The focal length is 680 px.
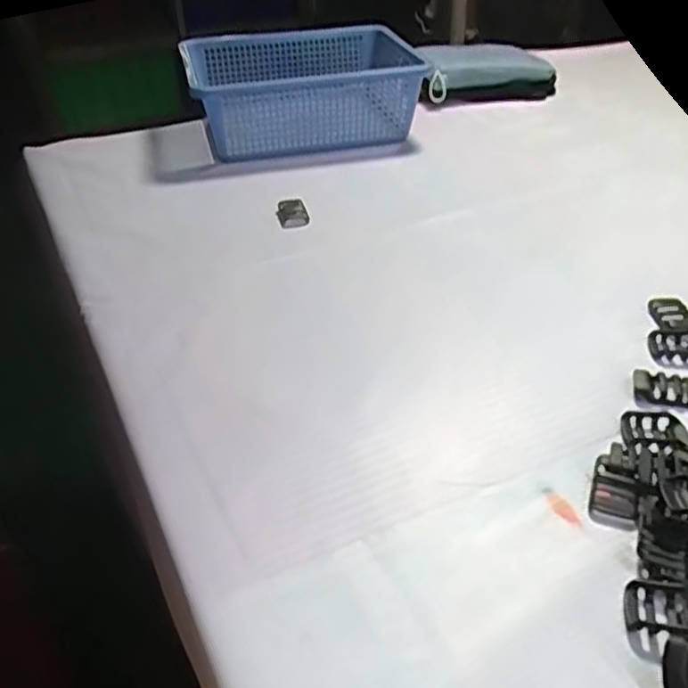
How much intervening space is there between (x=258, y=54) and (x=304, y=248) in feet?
1.540

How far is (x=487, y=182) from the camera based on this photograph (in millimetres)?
731

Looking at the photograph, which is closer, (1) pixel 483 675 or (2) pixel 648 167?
(1) pixel 483 675

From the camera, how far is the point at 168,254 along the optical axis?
0.589 meters

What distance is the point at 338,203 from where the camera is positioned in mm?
702

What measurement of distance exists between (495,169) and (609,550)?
515 mm

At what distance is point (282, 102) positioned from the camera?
766 mm

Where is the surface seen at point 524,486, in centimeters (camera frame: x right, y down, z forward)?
(10.1, 8.0, 38.3)

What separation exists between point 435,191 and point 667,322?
0.977 ft

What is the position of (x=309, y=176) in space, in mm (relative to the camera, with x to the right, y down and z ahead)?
(-38, -187, 758)

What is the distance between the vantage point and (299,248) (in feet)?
2.069

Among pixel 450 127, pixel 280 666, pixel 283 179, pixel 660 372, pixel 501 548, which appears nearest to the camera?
pixel 280 666

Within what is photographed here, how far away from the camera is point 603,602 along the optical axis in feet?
1.065

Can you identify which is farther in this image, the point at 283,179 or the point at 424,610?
the point at 283,179

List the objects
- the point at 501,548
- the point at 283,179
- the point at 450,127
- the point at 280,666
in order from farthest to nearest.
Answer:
the point at 450,127
the point at 283,179
the point at 501,548
the point at 280,666

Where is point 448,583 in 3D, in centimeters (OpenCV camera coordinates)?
(5.2, 11.9, 33.9)

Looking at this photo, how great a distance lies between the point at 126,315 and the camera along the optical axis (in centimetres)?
52.8

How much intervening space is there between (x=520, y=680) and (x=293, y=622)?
103 mm

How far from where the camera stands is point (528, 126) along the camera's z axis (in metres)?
0.877

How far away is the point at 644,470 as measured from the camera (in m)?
0.372

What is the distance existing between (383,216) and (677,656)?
481 mm

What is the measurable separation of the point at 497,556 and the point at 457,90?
742 mm
